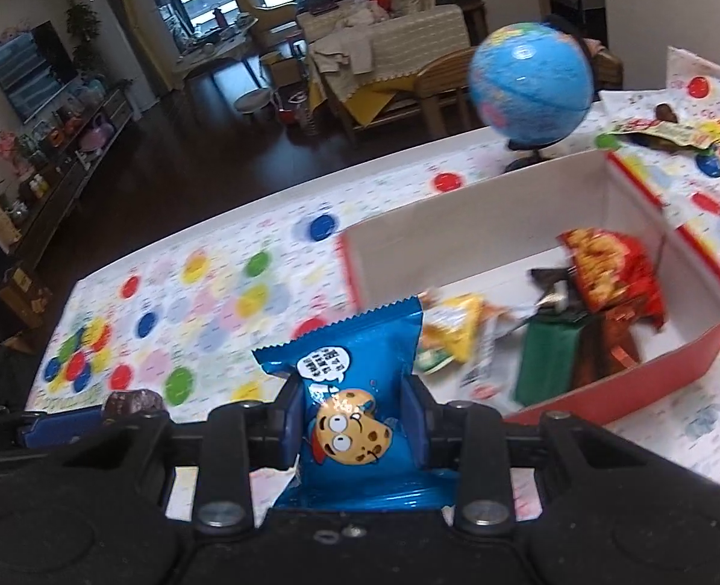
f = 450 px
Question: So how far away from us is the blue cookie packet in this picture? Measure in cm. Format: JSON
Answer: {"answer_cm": 13.3}

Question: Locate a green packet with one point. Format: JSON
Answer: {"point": [549, 361]}

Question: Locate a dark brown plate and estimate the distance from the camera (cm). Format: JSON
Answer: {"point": null, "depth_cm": null}

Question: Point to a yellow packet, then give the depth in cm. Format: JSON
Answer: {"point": [453, 330], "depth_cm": 38.4}

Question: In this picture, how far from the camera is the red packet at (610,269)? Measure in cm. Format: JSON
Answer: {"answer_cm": 33.5}

